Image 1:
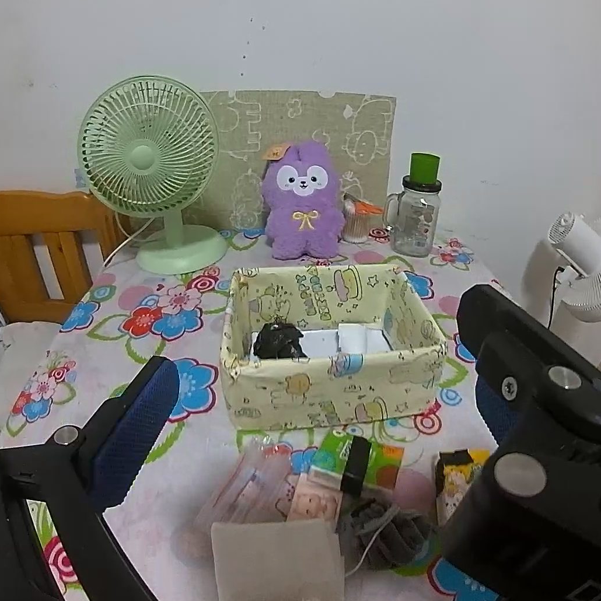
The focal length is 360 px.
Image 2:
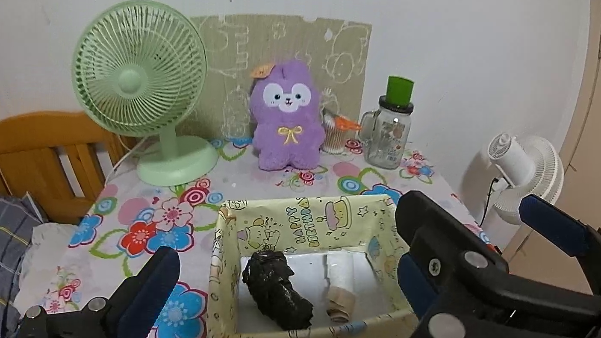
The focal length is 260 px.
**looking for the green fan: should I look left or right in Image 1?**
left

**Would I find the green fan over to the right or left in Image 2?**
left

